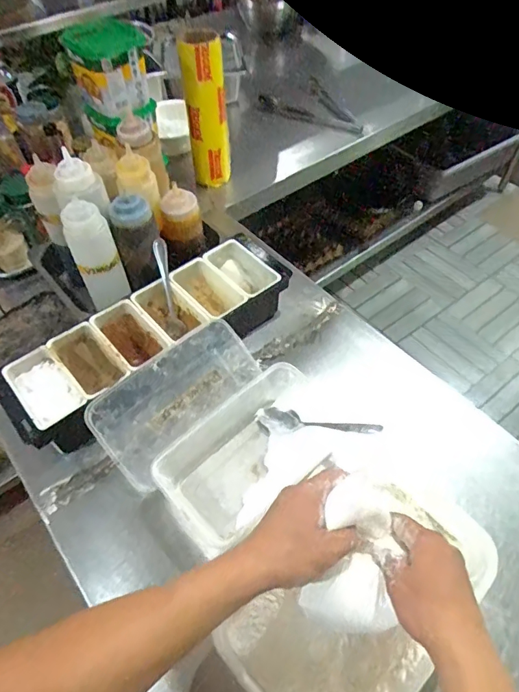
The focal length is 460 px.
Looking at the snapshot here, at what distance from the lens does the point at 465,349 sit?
1743 mm

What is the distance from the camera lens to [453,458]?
2.308 feet

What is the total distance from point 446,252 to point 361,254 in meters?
0.474

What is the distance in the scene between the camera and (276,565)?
0.383 m

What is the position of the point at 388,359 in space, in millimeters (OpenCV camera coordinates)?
(226, 23, 804)

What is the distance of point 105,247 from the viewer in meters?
0.712

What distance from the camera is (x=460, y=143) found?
69.32 inches

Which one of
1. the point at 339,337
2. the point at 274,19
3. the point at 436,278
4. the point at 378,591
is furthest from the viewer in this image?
the point at 436,278

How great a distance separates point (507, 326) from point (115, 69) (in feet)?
5.285

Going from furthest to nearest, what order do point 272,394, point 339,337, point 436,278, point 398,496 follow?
point 436,278
point 339,337
point 272,394
point 398,496

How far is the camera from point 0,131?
3.163 ft

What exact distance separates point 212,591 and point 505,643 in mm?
409

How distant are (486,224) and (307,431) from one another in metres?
1.806

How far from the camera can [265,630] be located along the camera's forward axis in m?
0.516

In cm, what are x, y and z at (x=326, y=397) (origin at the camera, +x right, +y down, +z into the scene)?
(11.1, 8.5, 75.6)

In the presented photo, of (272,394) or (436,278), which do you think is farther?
(436,278)

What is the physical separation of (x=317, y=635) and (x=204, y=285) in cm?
56.5

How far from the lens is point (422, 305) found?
73.12 inches

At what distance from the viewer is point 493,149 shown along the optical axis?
1839mm

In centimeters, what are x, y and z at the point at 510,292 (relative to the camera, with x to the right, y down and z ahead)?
(102.0, -21.7, 186.2)

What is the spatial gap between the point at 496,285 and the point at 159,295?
159.1 cm

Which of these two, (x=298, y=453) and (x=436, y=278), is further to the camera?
(x=436, y=278)

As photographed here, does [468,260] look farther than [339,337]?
Yes
